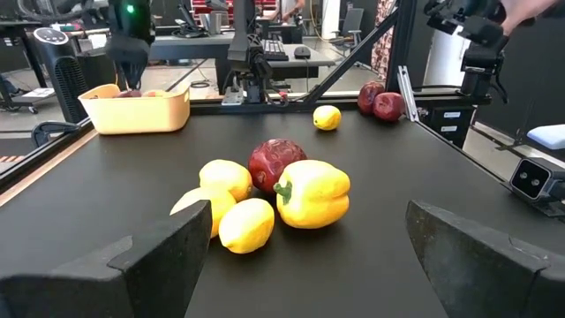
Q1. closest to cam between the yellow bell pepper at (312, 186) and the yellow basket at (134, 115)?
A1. Depth-wise, of the yellow bell pepper at (312, 186) and the yellow basket at (134, 115), the nearer is the yellow bell pepper.

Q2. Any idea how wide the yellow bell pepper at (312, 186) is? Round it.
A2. Measured across, the yellow bell pepper at (312, 186) comes to 8 centimeters.

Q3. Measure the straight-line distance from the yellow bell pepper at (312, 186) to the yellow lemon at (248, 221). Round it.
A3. Measured in 3D, the distance from the yellow bell pepper at (312, 186) to the yellow lemon at (248, 221) is 8 centimeters.

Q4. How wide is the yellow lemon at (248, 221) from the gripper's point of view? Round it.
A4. The yellow lemon at (248, 221) has a width of 6 centimeters.

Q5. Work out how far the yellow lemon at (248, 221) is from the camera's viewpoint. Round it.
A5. The estimated depth of the yellow lemon at (248, 221) from the camera is 29 centimeters.

